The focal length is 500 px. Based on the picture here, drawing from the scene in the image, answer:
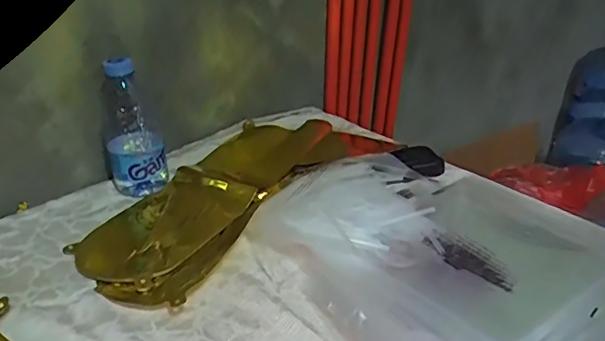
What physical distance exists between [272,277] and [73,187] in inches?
11.31

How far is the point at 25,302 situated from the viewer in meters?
0.45

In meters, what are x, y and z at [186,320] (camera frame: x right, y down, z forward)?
(-0.102, 0.132, 0.442)

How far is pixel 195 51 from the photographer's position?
2.179 ft

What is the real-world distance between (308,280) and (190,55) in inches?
13.73

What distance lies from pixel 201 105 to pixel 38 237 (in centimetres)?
27.6

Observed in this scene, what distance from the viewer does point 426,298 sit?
430 mm

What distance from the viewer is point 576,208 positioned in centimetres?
116.0

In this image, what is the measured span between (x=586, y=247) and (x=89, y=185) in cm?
56.6

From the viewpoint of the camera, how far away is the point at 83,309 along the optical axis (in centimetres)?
44.8

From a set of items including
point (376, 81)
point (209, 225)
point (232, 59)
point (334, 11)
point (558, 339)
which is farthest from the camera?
point (376, 81)

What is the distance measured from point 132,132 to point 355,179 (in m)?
0.27

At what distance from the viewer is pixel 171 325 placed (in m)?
0.44

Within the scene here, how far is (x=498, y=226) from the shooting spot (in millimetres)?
525

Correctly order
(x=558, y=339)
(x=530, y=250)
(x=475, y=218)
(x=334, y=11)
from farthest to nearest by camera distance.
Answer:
1. (x=334, y=11)
2. (x=475, y=218)
3. (x=530, y=250)
4. (x=558, y=339)

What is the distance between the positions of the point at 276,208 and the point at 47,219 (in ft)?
0.87

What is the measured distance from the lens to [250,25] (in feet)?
2.36

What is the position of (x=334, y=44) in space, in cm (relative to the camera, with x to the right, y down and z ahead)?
(5.3, -21.1, 84.1)

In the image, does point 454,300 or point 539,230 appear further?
point 539,230

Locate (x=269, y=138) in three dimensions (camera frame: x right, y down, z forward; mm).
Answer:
(-48, -47, 745)

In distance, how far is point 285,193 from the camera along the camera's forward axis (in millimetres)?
537

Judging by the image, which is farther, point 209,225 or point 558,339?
point 209,225

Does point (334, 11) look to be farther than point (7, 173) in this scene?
Yes
